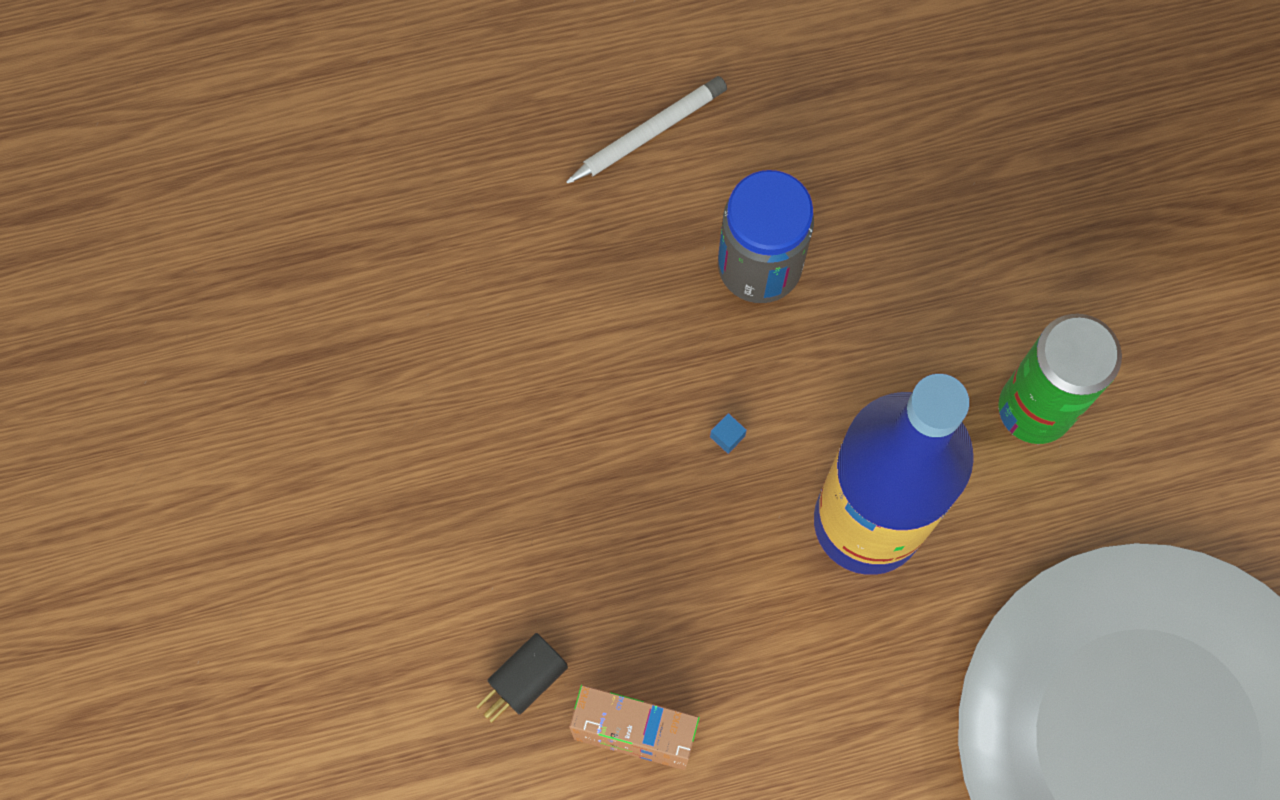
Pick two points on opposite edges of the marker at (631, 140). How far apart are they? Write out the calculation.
Actual size ~ 13.7 cm
Opposite edges: (567, 182), (724, 81)
Size in the image = sqrt((724 - 567)**2 + (182 - 81)**2) = 187 px
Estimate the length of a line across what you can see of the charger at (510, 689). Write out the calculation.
Actual size ~ 6.5 cm
Opposite edges: (484, 715), (553, 649)
Size in the image = sqrt((553 - 484)**2 + (715 - 649)**2) = 95 px
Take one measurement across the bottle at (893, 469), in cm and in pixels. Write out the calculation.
Actual size ~ 7.3 cm
Opposite edges: (846, 433), (947, 510)
Size in the image = sqrt((947 - 846)**2 + (510 - 433)**2) = 127 px
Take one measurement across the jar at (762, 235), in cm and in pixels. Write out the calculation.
Actual size ~ 5.9 cm
Opposite edges: (722, 225), (808, 247)
Size in the image = sqrt((808 - 722)**2 + (247 - 225)**2) = 89 px
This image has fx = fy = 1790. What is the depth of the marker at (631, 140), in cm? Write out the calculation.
Depth = focal length * actual size / size in the image = 1790 * 13.7 / 187 = 131.1 cm
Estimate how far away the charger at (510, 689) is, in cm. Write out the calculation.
Depth = focal length * actual size / size in the image = 1790 * 6.5 / 95 = 122.5 cm
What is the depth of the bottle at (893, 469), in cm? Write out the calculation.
Depth = focal length * actual size / size in the image = 1790 * 7.3 / 127 = 102.9 cm
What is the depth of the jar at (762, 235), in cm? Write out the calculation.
Depth = focal length * actual size / size in the image = 1790 * 5.9 / 89 = 118.7 cm
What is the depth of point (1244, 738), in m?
1.182
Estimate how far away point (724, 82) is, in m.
1.302
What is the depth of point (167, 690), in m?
1.194
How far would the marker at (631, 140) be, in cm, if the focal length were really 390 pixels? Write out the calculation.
Depth = focal length * actual size / size in the image = 390 * 13.7 / 187 = 28.6 cm
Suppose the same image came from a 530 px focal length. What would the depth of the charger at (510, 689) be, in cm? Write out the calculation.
Depth = focal length * actual size / size in the image = 530 * 6.5 / 95 = 36.3 cm
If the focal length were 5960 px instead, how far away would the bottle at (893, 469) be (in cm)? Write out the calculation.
Depth = focal length * actual size / size in the image = 5960 * 7.3 / 127 = 342.6 cm
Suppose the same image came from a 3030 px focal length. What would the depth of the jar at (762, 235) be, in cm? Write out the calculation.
Depth = focal length * actual size / size in the image = 3030 * 5.9 / 89 = 200.9 cm
